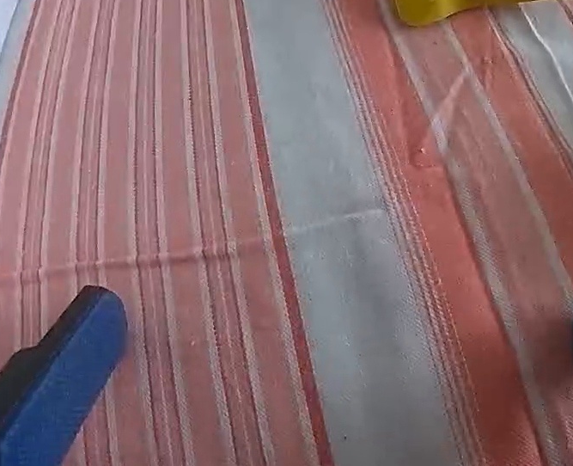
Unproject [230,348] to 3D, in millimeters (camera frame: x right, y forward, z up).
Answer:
(-13, 116, -26)

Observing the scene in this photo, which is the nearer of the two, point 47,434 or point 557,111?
point 47,434

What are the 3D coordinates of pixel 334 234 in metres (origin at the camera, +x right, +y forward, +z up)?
(0.011, 0.125, 0.000)

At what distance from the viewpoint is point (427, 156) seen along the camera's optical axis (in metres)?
0.132

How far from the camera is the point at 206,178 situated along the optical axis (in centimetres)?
13.6

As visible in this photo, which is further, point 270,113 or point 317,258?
point 270,113

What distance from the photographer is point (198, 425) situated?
10.9 centimetres

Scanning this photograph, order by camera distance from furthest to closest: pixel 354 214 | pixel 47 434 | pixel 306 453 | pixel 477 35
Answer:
1. pixel 477 35
2. pixel 354 214
3. pixel 306 453
4. pixel 47 434

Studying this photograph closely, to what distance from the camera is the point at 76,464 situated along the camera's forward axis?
0.348 ft

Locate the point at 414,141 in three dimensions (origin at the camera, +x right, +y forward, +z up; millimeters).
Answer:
(33, 134, 24)

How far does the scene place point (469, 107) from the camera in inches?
5.40

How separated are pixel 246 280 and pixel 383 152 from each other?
0.048 metres

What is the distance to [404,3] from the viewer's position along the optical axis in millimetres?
151

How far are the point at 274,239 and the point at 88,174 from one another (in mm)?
57

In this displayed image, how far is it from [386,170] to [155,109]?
69 mm

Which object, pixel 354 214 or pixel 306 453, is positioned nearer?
pixel 306 453

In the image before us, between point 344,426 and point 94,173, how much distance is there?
92mm

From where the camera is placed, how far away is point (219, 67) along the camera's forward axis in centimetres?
15.3

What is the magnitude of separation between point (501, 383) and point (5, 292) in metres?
0.123

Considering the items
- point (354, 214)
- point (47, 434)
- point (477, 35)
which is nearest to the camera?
point (47, 434)

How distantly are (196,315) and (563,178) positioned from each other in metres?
0.098

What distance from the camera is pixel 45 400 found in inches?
3.28

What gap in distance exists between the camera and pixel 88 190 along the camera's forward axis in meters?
0.138
